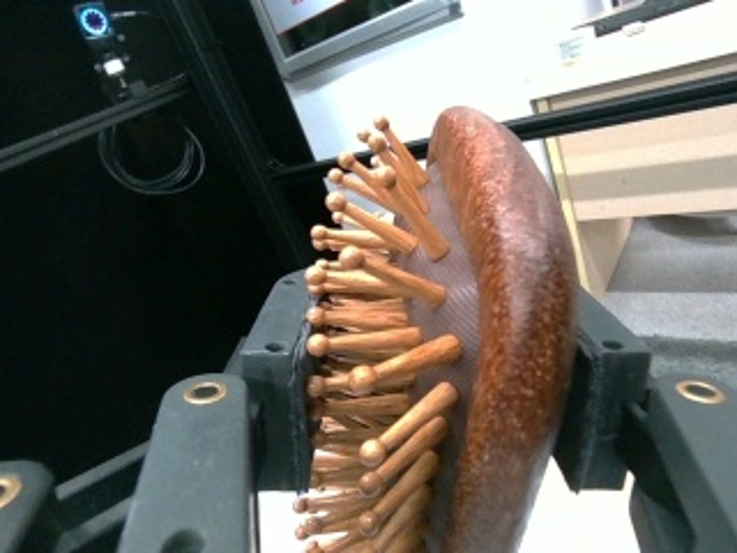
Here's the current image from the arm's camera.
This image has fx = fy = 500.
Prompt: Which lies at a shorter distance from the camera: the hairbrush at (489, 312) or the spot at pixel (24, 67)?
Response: The hairbrush at (489, 312).

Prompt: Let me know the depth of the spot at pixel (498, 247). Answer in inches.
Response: Approx. 2.7 inches.

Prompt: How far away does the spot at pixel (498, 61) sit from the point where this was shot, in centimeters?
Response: Approx. 117.4 centimeters.

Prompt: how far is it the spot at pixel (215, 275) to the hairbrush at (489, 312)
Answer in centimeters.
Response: Approx. 150.4 centimeters.

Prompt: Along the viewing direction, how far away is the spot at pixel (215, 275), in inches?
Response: Approx. 58.9 inches.

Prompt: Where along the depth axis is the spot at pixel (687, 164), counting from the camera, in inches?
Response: Approx. 44.2 inches.

